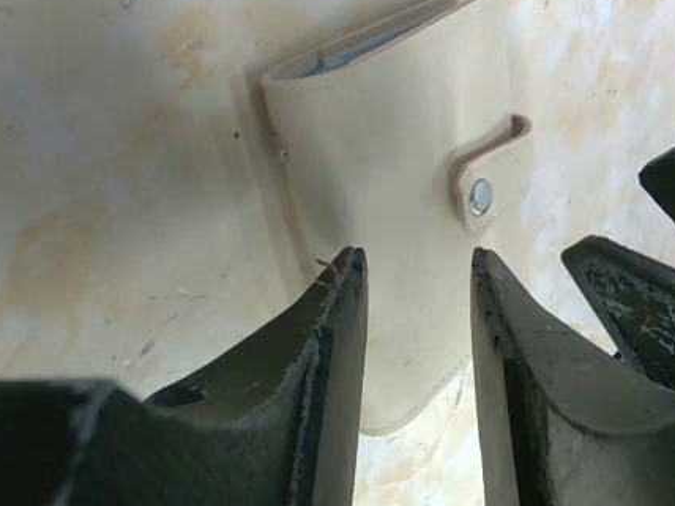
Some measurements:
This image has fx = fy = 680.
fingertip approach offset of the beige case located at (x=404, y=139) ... 0.030 m
